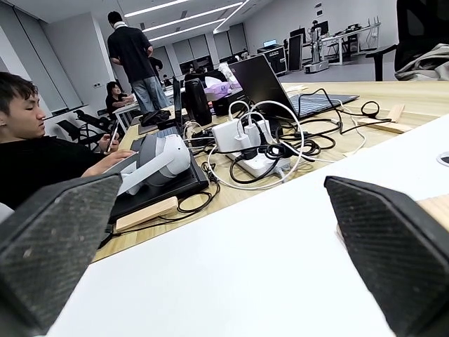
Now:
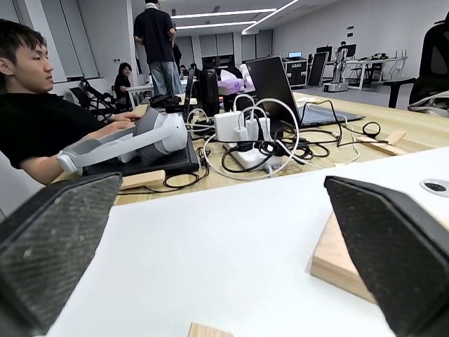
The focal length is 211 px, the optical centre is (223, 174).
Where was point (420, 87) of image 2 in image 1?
[402, 52]
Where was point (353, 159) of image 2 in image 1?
[361, 144]
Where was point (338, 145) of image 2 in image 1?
[341, 132]
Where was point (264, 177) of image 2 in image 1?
[278, 182]
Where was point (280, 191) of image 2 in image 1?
[299, 195]
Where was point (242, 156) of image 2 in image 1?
[249, 165]
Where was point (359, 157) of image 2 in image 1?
[366, 142]
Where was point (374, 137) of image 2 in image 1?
[375, 117]
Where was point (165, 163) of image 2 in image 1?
[174, 187]
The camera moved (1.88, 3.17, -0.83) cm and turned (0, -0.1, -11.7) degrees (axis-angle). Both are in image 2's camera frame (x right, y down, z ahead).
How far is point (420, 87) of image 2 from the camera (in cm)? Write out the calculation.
In image 1: (402, 52)
Lens distortion: small
Corrected for the turn = (402, 52) rotated by (0, 0.1, 11.7) degrees = (424, 91)
Disparity in x = 424 − 420 = 4 px, too small to triangulate
Depth ≈ 135.8 cm
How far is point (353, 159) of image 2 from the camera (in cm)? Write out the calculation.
In image 1: (361, 144)
Lens distortion: small
Corrected for the turn = (361, 144) rotated by (0, 0.1, 11.7) degrees = (365, 173)
Disparity in y = 173 − 159 = 14 px
Pixels from centre = 173 − 174 = -1 px
Depth = (focal length × move down − pixels from centre × move ahead) ÷ disparity = (211 × 3.17 − (-1) × (-0.83)) ÷ 14 = (668.87 − 0.83) ÷ 14 = 668.04 ÷ 14 = 47.7 cm
